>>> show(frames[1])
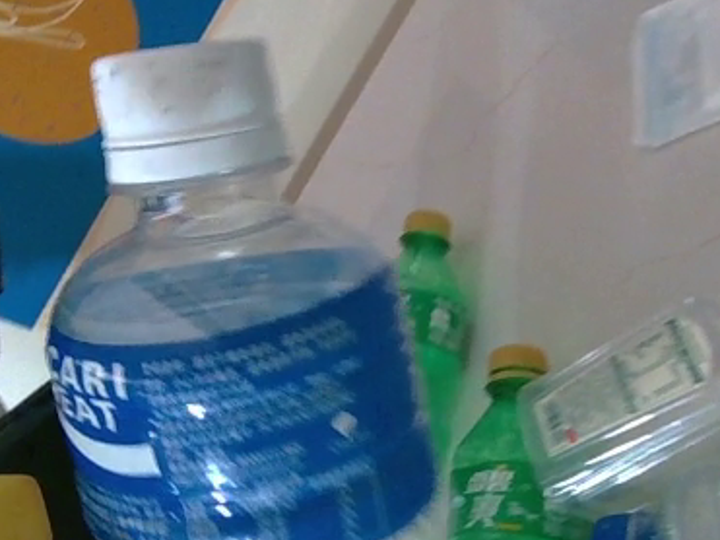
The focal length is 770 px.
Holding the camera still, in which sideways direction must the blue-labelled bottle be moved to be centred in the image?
right
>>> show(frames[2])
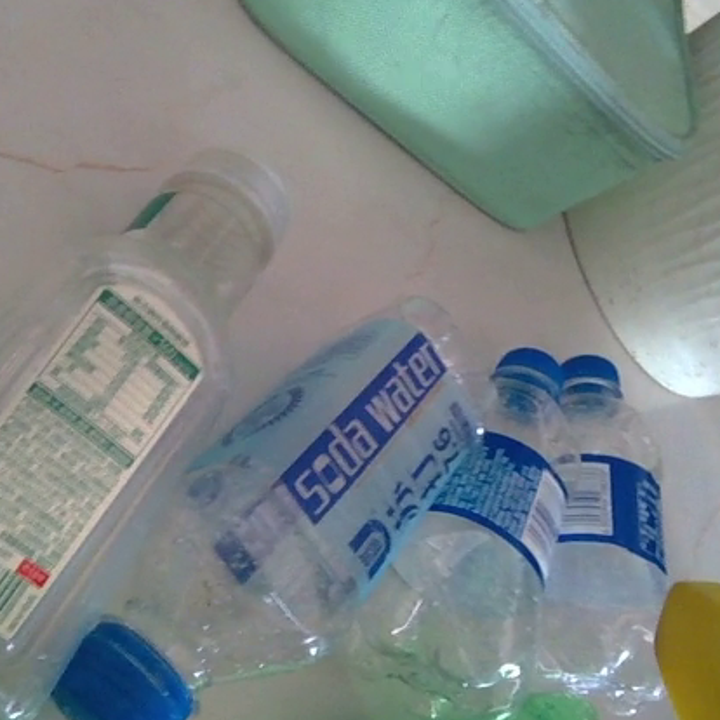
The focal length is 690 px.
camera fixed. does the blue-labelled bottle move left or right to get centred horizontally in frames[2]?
left
